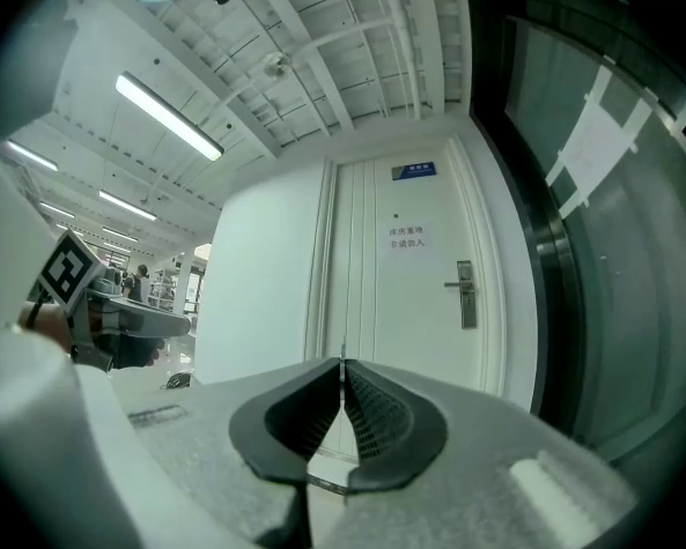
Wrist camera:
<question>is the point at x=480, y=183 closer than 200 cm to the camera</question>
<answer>Yes</answer>
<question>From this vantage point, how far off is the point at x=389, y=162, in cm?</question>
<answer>About 105.2 cm</answer>
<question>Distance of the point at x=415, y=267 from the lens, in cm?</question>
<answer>About 86.0 cm</answer>
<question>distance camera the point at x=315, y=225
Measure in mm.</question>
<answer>About 1109 mm</answer>
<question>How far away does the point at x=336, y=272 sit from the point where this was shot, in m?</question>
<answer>About 1.033 m</answer>
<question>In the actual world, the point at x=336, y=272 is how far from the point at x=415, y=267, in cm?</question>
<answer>About 45.0 cm</answer>
